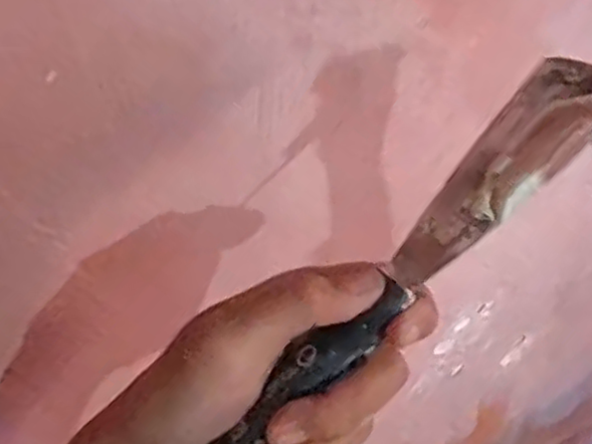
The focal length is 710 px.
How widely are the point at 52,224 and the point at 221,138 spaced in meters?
0.07

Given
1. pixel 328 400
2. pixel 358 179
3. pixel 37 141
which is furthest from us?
pixel 358 179

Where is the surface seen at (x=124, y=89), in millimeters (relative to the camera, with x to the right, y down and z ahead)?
(-58, -46, 270)

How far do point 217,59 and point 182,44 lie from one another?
1.7 centimetres

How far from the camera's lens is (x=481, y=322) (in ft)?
2.01

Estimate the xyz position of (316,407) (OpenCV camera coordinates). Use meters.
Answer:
(0.008, 0.062, 0.232)

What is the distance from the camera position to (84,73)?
25.7 centimetres

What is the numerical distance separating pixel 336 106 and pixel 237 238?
0.264 ft

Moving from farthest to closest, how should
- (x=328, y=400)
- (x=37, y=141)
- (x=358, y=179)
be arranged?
(x=358, y=179) > (x=37, y=141) > (x=328, y=400)

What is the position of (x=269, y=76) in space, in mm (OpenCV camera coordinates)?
(-8, -58, 300)

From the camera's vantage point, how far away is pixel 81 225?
0.986 ft

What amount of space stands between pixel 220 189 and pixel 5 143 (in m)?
0.10

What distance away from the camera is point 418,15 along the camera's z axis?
0.32 m

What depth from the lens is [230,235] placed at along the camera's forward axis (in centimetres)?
35.2

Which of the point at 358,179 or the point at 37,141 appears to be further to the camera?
the point at 358,179

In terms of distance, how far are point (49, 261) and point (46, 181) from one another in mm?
40

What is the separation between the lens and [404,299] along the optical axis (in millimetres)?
237

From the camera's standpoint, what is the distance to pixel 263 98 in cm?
30.7

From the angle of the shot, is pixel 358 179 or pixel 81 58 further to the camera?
pixel 358 179

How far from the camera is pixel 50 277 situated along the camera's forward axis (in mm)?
308

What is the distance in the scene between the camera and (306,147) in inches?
13.27

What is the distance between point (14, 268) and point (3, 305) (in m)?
0.02
